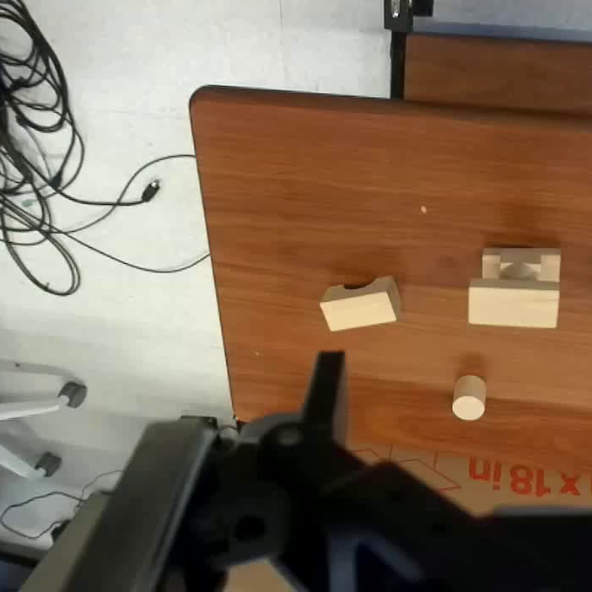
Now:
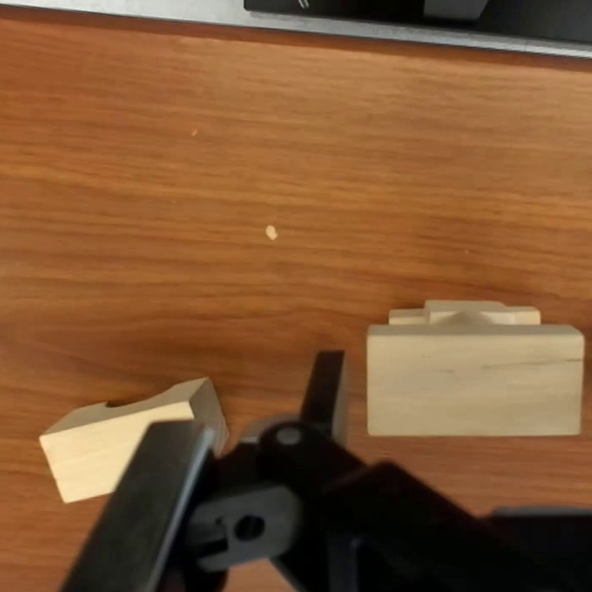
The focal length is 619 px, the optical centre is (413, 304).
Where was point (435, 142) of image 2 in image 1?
[509, 166]
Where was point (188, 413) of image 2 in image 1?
[385, 296]
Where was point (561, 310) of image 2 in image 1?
[575, 251]
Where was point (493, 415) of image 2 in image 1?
[520, 320]
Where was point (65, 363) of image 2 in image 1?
[323, 266]
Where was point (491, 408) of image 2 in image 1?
[519, 317]
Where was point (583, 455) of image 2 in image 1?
[585, 321]
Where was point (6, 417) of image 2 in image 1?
[295, 289]
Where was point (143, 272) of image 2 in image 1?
[360, 226]
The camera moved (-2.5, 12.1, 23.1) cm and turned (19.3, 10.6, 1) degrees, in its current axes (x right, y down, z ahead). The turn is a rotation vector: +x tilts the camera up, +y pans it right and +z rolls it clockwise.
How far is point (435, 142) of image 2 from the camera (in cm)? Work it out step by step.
In image 1: (509, 166)
Lens distortion: small
Corrected for the turn = (509, 166) rotated by (-19.3, -10.6, -1) degrees = (391, 377)
Shift in y = 377 - 142 = 235 px
Pixels from centre = 377 - 304 = 73 px
Depth = (focal length × move down - pixels from centre × move ahead) / shift = (619 × 12.1 - 73 × 23.1) / 235 = (7489.9 - 1686.3) / 235 = 5803.6 / 235 = 24.7 cm
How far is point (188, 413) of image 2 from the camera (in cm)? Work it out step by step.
In image 1: (385, 296)
Lens distortion: small
Corrected for the turn = (385, 296) rotated by (-19.3, -10.6, -1) degrees = (264, 517)
Shift in y = 517 - 413 = 104 px
Pixels from centre = 517 - 304 = 213 px
Depth = (focal length × move down - pixels from centre × move ahead) / shift = (619 × 12.1 - 213 × 23.1) / 104 = (7489.9 - 4920.3) / 104 = 2569.6 / 104 = 24.7 cm
